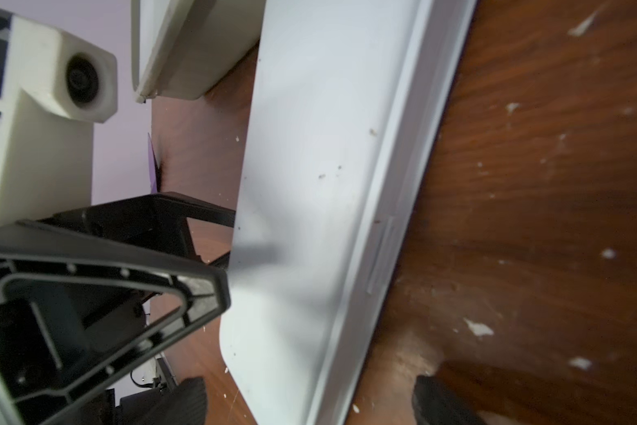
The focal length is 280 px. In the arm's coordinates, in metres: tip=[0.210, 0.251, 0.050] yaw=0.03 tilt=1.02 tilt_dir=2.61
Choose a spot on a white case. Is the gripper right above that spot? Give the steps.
White case: pixel (356, 68)
Spot straight below the gripper: (333, 380)
Error right in the image ≈ 0.021 m
Error up in the image ≈ 0.098 m
Image right, in the arm's axes = (cos(yaw), sin(yaw)) = (cos(0.03), sin(0.03)) = (1.000, 0.030)
Image up, in the arm's axes = (-sin(yaw), cos(yaw)) = (-0.030, 1.000)
Move = error right · image right + error up · image up = 0.021 · (1.000, 0.030) + 0.098 · (-0.030, 1.000) = (0.018, 0.099) m
Goal = tip + move = (0.210, 0.251) + (0.018, 0.099) = (0.228, 0.350) m
Distance to move = √(0.018² + 0.099²) = 0.101 m
Lined up (within 0.02 m)? 0.101 ≥ 0.02, so no
